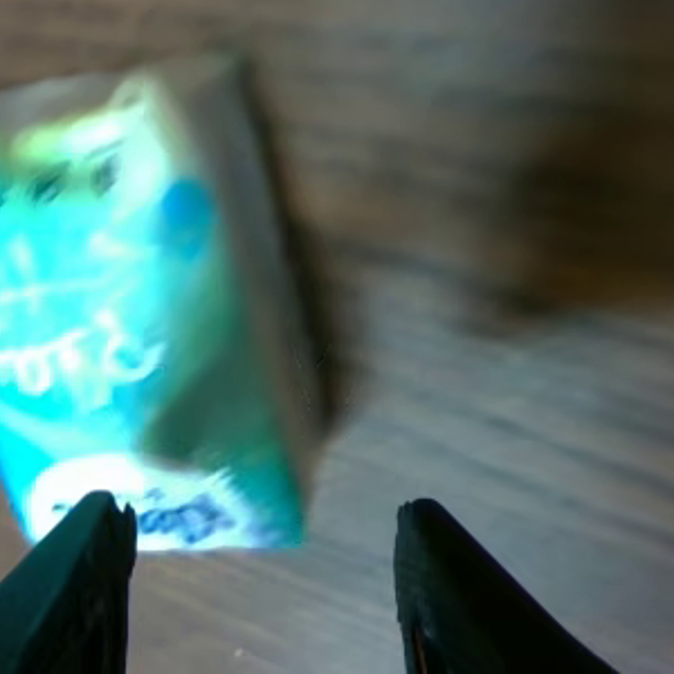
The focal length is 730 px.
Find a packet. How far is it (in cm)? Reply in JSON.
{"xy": [75, 198], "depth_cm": 9.2}
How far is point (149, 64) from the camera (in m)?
0.11
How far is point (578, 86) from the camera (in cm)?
9.3
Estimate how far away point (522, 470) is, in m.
0.12
